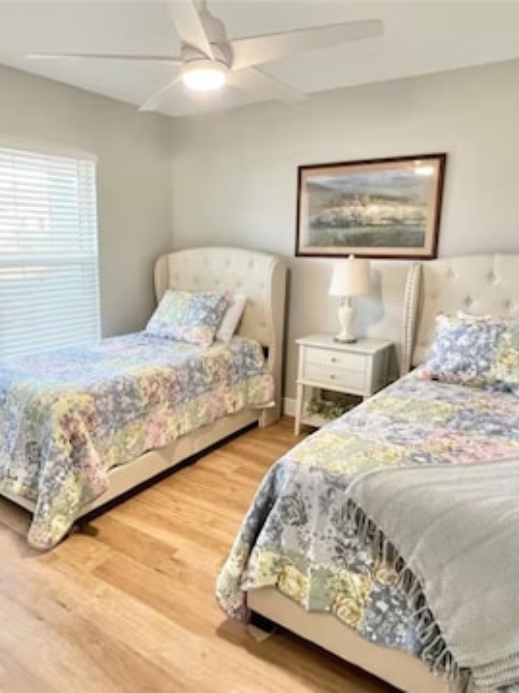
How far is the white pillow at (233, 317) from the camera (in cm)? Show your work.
Endpoints: (243, 294), (221, 342)
Physical size ~ 37.1 cm
Size in the image = sqrt((243 - 221)**2 + (342 - 294)**2) = 53 px
Focal length ~ 490 px
Depth = focal length * physical size / size in the image = 490 * 37.1 / 53 = 343.0 cm
